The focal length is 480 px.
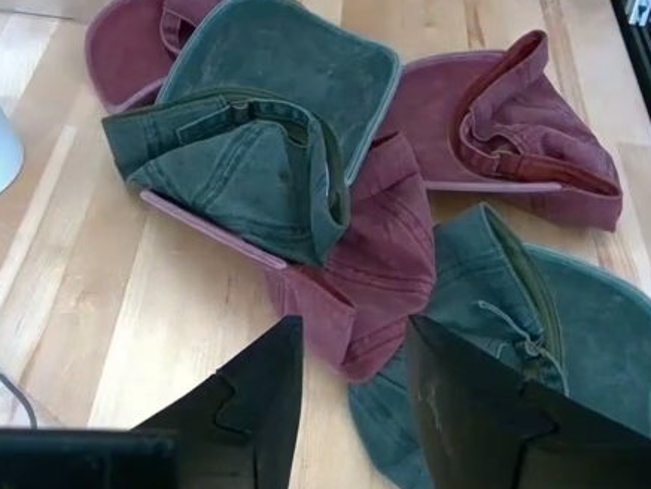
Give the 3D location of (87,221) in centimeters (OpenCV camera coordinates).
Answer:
(-18.8, -1.8, 37.1)

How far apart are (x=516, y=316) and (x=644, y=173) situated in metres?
0.240

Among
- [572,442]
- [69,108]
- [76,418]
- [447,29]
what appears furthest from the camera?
[447,29]

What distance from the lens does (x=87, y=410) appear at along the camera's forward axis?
1.001 ft

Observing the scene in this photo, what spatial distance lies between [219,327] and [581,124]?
38.2cm

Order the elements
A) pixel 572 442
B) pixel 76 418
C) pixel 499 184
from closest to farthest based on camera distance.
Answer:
1. pixel 572 442
2. pixel 76 418
3. pixel 499 184

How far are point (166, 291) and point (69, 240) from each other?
88 millimetres

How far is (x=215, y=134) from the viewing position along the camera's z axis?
1.233ft

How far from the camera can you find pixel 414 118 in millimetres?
446

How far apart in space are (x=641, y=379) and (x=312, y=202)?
0.267m

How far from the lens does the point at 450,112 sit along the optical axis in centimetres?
45.0

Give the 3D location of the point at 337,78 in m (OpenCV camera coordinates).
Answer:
(0.009, -0.133, 0.389)

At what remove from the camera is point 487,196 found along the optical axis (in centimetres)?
42.4

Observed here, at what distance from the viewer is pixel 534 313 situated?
0.345 meters

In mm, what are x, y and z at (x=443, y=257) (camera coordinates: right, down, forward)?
(86, 10, 360)

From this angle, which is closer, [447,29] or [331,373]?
[331,373]

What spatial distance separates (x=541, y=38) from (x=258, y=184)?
295mm

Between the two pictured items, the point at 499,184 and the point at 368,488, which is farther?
the point at 499,184

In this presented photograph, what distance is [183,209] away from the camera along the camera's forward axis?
343mm

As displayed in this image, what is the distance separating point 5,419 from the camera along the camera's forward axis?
295mm

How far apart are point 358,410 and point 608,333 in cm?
19.1

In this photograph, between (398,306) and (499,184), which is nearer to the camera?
(398,306)

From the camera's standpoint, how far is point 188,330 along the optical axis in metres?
0.340
